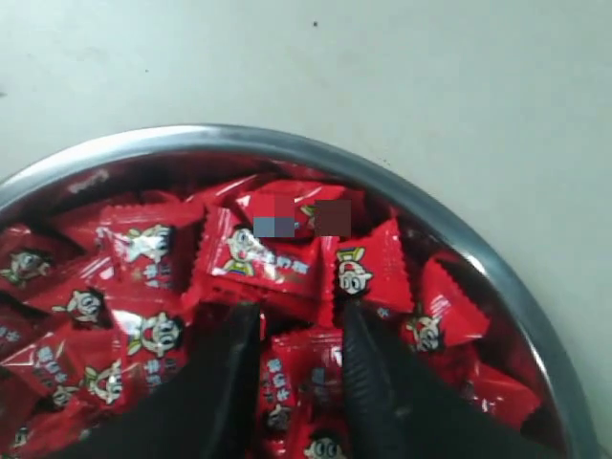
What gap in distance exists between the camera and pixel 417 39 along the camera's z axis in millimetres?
175

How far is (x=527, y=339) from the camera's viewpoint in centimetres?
13.6

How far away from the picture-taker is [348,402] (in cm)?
10.9

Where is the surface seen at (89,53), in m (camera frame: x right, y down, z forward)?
(-0.083, -0.060, 0.183)

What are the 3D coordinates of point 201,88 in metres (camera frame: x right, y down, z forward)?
(-0.039, -0.046, 0.180)

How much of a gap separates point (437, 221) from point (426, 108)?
0.06 meters

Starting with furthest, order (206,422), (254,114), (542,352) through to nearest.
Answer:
(254,114)
(542,352)
(206,422)

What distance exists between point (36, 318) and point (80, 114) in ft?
0.25

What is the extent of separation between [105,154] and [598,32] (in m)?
0.17

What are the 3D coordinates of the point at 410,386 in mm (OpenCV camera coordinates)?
(18, 29, 78)

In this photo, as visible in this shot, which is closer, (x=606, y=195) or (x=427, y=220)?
(x=427, y=220)

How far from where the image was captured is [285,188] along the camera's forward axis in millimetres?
146

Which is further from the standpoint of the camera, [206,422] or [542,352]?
[542,352]

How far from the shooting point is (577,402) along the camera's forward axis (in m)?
0.13

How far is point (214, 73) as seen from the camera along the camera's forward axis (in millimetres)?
180

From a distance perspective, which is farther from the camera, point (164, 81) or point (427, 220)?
point (164, 81)

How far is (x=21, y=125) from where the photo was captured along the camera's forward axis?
7.25 inches

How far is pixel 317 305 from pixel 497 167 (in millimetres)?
84

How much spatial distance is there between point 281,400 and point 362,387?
0.07m

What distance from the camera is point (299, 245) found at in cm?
14.8

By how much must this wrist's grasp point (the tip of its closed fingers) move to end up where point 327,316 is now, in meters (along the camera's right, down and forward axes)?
(0.008, 0.001, 0.026)

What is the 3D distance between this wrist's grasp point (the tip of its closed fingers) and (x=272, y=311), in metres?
0.03

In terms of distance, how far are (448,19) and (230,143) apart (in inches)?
3.76

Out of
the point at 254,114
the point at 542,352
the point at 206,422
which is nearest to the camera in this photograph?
the point at 206,422

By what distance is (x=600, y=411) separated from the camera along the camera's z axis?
0.17m

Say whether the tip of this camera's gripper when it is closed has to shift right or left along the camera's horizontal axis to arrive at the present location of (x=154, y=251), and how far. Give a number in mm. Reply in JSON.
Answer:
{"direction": "left", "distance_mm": 45}

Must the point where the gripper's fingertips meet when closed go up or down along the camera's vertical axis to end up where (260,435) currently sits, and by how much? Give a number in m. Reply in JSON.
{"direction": "down", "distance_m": 0.042}
